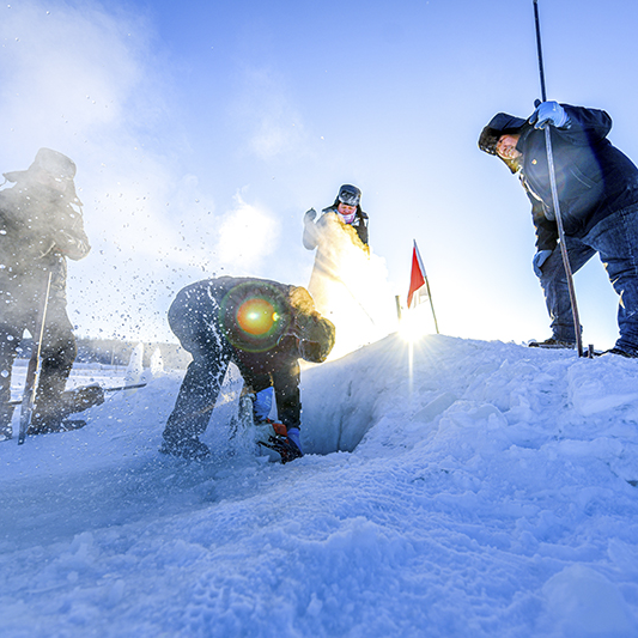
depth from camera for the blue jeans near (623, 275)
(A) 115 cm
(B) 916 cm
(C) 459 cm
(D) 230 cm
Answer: D
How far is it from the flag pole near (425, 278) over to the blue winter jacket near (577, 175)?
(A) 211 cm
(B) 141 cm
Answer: A
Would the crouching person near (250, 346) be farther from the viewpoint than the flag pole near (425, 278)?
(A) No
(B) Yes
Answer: A
